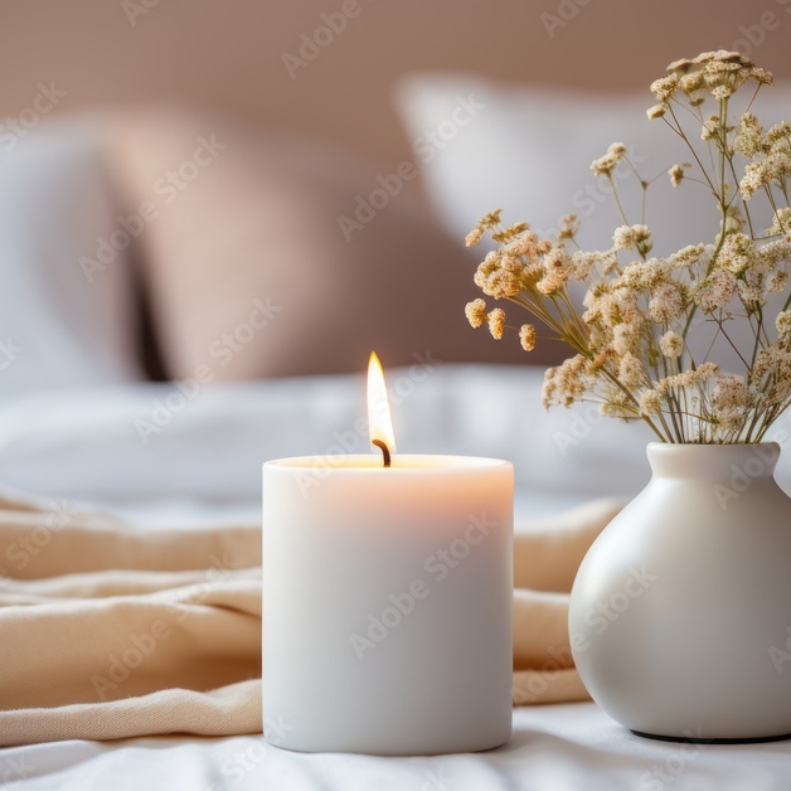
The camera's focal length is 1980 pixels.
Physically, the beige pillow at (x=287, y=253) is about 0.4 m in length.
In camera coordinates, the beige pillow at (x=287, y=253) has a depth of 1.6 m.
